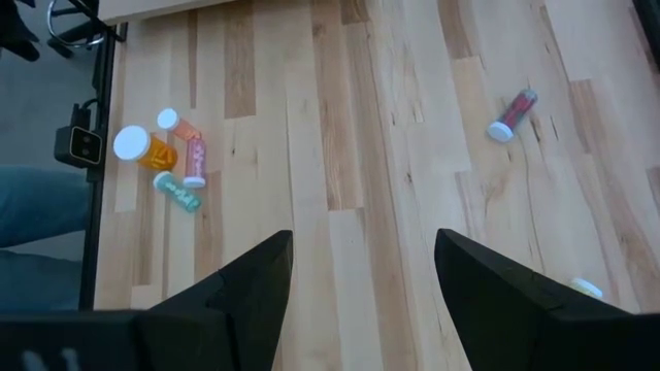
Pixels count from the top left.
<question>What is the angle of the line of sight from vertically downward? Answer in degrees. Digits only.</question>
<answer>17</answer>
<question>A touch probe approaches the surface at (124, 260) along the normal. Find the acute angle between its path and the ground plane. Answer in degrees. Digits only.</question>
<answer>90</answer>
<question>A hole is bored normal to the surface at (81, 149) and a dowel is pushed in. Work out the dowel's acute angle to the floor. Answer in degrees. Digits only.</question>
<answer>4</answer>
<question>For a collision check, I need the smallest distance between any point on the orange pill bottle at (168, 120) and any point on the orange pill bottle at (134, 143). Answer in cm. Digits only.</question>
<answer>1.3</answer>
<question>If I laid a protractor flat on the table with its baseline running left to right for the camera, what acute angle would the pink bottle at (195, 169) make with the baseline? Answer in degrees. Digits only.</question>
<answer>78</answer>
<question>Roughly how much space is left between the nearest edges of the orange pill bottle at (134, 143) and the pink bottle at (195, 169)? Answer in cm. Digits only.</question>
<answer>1.6</answer>
